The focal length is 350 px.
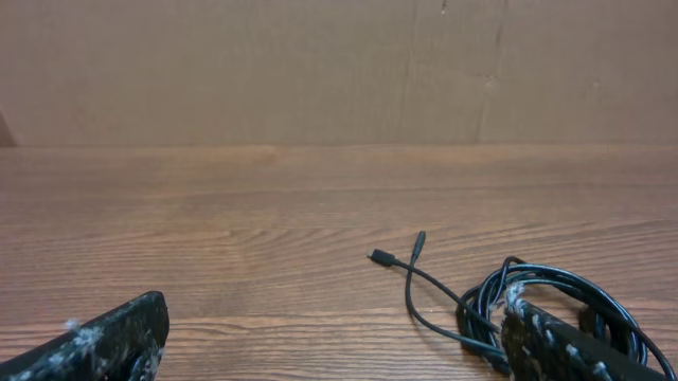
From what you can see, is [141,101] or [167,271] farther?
[141,101]

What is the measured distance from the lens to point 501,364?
0.833 feet

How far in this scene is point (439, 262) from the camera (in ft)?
1.165

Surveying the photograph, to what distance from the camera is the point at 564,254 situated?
37.0cm

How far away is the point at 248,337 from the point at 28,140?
22.66 inches

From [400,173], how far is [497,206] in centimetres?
14.6

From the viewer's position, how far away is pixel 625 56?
57.8cm

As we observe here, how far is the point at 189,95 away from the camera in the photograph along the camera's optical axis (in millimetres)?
556

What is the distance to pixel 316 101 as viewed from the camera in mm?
578

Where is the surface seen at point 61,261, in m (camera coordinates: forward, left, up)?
(0.347, 0.284, -0.072)

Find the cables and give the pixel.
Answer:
(551, 291)

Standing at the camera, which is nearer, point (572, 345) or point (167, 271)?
point (572, 345)

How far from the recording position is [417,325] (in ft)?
0.948

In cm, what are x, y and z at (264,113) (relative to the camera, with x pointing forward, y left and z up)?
(58.1, 12.9, 13.2)

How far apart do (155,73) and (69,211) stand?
242 millimetres

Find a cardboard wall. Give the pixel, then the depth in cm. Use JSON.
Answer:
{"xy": [317, 64], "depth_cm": 54.8}

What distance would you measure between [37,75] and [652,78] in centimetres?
101.8

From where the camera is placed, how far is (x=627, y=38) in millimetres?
563

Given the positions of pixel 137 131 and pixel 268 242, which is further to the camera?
pixel 137 131
